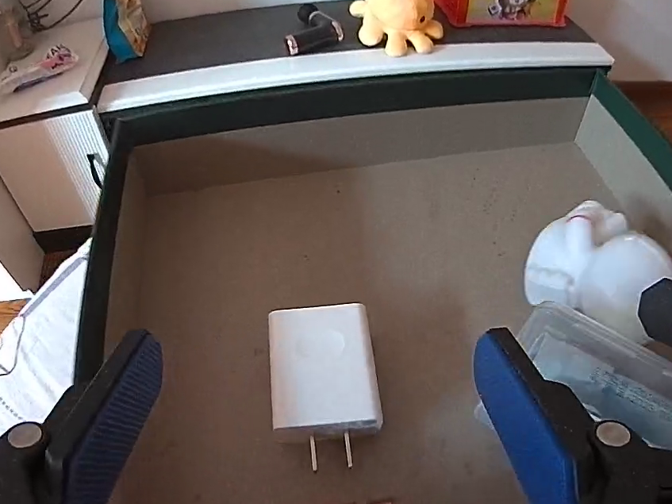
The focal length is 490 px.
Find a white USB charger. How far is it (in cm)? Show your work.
Position in the image: (322, 353)
Edges: (270, 392), (376, 383)
Apparent size = √((376 − 270)² + (392 − 383)²) = 106 px
Actual size ≈ 3.8 cm
Distance from the camera = focal length × actual size / apparent size = 490 × 3.8 / 106 = 17.6 cm
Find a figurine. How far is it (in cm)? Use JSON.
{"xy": [397, 9], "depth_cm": 93.8}
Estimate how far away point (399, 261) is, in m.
0.232
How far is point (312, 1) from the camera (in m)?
1.185
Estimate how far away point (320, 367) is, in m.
0.172
